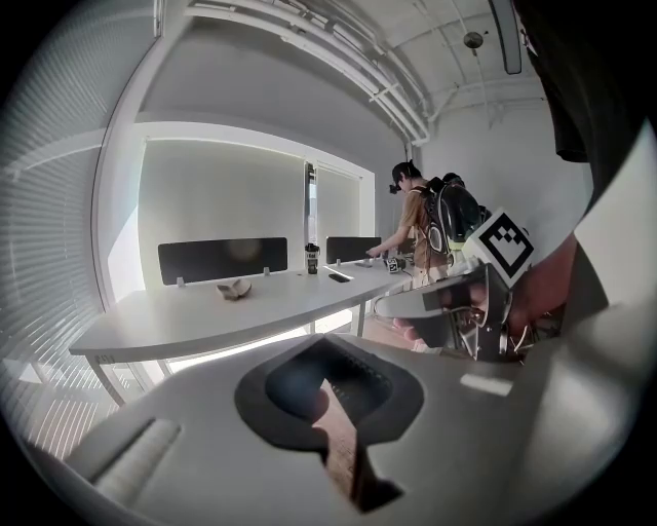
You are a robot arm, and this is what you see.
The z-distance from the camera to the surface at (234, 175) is 0.946 metres.
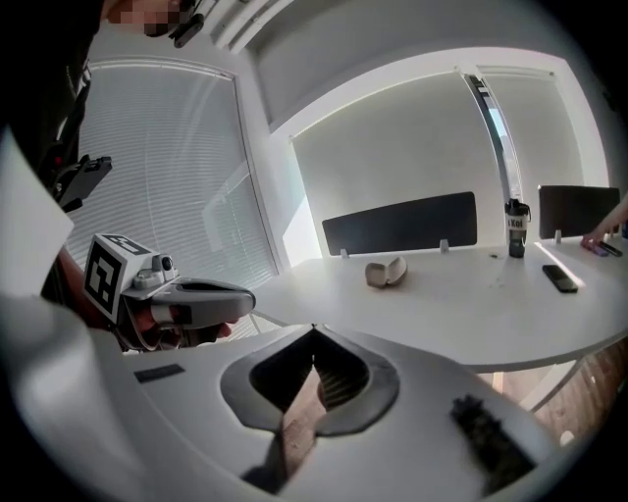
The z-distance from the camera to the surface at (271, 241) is 0.905 metres.
